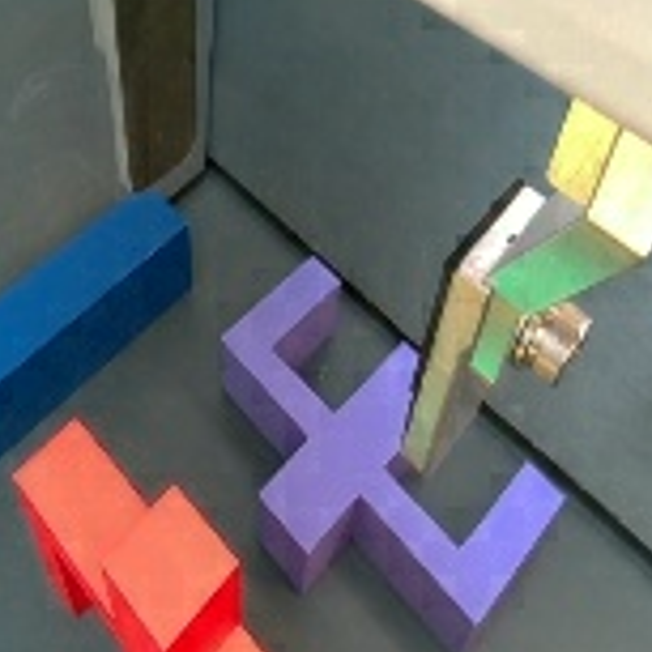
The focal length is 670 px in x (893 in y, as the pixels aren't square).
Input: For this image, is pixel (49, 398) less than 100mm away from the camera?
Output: no
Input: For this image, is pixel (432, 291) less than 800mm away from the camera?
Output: yes
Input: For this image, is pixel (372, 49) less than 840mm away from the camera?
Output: yes
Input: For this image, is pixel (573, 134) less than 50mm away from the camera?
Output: no
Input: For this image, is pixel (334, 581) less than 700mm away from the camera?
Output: yes
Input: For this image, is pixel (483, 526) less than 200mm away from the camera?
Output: no
